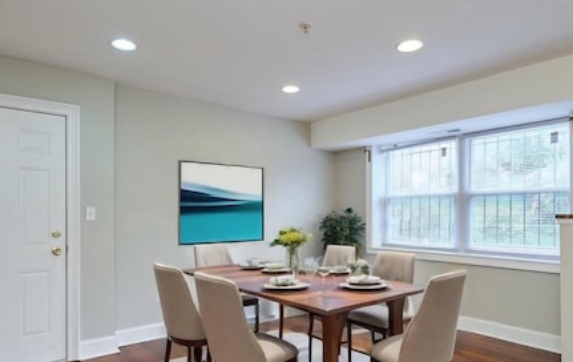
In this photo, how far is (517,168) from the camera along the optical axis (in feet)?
13.5

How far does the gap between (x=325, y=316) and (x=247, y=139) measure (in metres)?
3.05

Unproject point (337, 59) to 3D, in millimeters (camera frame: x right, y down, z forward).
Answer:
(394, -960, 3192)

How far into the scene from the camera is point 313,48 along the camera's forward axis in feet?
9.76

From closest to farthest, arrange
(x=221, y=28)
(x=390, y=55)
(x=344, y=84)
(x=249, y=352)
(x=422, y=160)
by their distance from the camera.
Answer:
(x=249, y=352) → (x=221, y=28) → (x=390, y=55) → (x=344, y=84) → (x=422, y=160)

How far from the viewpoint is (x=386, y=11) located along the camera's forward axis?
2.44 m

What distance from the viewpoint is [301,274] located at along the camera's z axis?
306 cm

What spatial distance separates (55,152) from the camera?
3.28 m

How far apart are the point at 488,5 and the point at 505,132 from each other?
213 centimetres

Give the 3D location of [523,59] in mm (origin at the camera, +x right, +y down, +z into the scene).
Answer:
(1830, -938, 3181)

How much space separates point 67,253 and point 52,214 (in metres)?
0.35

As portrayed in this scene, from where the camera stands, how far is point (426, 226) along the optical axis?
488 centimetres

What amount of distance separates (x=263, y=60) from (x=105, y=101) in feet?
5.09

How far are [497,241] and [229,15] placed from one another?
11.6 feet

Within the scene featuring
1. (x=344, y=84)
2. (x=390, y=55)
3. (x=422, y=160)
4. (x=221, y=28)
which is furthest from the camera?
(x=422, y=160)

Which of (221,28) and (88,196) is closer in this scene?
(221,28)

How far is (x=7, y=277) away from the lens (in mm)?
3008

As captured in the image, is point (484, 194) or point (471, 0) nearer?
point (471, 0)

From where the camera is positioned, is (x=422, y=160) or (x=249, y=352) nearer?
(x=249, y=352)

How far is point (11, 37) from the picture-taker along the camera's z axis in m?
2.72

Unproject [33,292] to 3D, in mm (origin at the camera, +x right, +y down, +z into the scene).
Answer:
(-2080, 914, 3119)

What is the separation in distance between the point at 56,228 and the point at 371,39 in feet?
9.62

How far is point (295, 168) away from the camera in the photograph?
526cm
